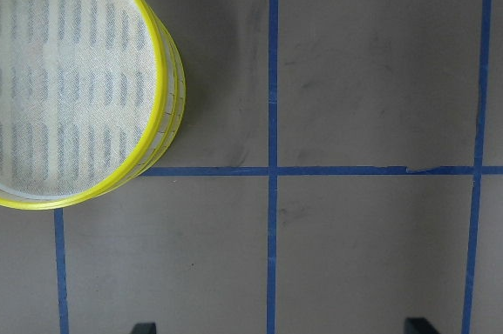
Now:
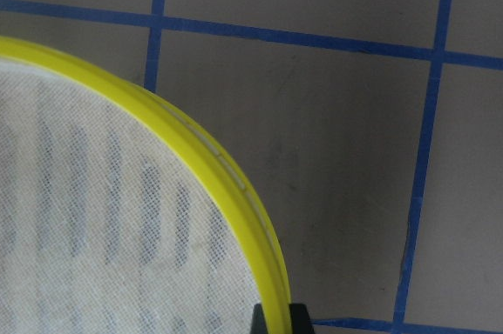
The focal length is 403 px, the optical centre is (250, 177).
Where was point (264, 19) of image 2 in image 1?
out of view
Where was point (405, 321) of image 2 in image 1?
[484, 164]
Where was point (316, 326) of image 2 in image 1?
[414, 176]
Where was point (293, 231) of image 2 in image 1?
[392, 102]
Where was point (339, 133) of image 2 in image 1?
[420, 21]
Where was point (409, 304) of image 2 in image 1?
[485, 151]
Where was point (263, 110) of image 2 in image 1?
[361, 10]
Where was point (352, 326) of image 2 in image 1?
[443, 173]
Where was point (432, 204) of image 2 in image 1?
[496, 70]
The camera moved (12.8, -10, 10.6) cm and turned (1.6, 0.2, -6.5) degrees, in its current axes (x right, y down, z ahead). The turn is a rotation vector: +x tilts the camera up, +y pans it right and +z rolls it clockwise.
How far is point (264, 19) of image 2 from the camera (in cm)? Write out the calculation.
Same point in image 1: out of view, so can't triangulate
Depth by eye ≈ 33.1 cm
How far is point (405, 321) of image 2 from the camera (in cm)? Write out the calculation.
Same point in image 1: (484, 164)
Lens distortion: small
With the camera's turn undone = (484, 164) rotated by (-1.6, -0.2, 6.5) degrees = (482, 202)
Shift in y = 202 - 321 = -119 px
Pixels from centre = 202 - 177 = 25 px
Depth = (focal length × move down - pixels from centre × move ahead) / shift = (403 × (-10) - 25 × 10.6) / (-119) = (-4030 - 265) / (-119) = -4295 / (-119) = 36.1 cm
